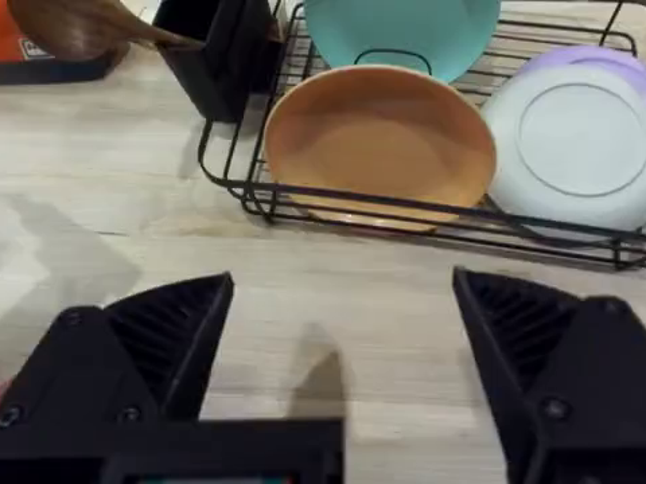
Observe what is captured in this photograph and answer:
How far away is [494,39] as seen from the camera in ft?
1.799

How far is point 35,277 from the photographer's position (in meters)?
0.454

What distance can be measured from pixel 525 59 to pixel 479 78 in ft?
0.190

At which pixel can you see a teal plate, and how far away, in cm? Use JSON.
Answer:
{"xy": [400, 31], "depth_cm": 47.8}

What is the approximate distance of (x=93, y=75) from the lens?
21.48 inches

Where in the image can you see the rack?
(464, 221)

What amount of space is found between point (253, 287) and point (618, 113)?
0.356 meters

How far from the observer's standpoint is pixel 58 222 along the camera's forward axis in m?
0.477

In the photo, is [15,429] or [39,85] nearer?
[15,429]

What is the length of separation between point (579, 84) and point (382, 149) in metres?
0.201

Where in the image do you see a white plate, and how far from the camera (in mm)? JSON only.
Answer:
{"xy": [587, 137], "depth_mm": 421}

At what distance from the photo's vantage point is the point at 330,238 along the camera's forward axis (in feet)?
1.495

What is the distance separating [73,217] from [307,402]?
28.6cm

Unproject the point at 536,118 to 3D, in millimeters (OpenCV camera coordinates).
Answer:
(189, -110, 431)

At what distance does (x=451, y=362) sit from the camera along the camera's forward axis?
405mm

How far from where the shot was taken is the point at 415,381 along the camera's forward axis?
0.401 metres

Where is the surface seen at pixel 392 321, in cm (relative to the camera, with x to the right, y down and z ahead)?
(6.0, 6.9, 42.2)

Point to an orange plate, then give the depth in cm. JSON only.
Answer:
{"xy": [378, 141], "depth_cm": 38.5}

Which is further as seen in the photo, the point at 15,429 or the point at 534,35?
the point at 534,35

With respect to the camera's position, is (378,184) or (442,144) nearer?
(442,144)

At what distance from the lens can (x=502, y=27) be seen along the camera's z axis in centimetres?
55.5
